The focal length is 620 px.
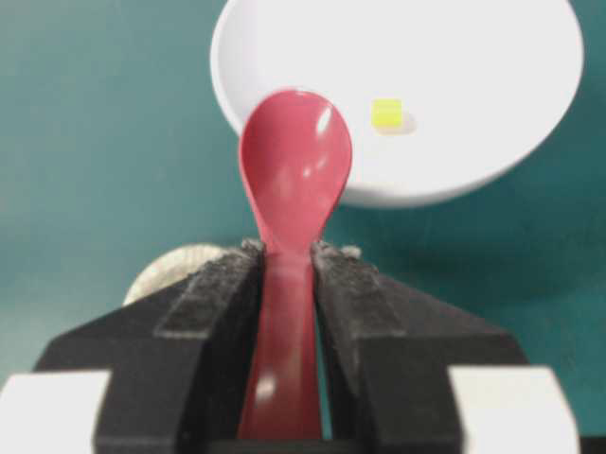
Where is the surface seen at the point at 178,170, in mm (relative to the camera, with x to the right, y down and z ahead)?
(-64, -34, 324)

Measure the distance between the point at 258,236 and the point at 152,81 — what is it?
124 mm

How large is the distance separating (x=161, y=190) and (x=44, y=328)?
3.46 inches

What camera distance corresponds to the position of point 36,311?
292mm

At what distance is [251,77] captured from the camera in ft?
0.953

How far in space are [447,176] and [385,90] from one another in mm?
65

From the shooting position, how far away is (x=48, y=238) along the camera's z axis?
31.0 centimetres

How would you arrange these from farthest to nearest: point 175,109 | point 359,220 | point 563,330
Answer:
1. point 175,109
2. point 359,220
3. point 563,330

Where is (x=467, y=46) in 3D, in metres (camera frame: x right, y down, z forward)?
(0.086, -0.097, 0.315)

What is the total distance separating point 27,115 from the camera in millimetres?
351

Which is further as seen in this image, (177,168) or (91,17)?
(91,17)

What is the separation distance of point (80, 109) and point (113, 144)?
0.115ft

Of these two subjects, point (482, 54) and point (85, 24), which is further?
point (85, 24)

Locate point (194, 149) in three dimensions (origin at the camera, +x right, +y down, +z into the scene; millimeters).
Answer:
(-56, -46, 330)

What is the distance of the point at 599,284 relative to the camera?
0.273 meters

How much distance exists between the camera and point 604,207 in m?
0.290

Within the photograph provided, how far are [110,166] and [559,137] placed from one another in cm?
23.4

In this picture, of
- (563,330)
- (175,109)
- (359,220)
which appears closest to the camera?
(563,330)

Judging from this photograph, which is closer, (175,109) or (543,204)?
(543,204)

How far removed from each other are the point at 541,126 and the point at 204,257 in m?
0.146

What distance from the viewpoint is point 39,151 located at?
33.7 cm

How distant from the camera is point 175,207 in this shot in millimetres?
313

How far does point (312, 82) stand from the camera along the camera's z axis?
325 millimetres
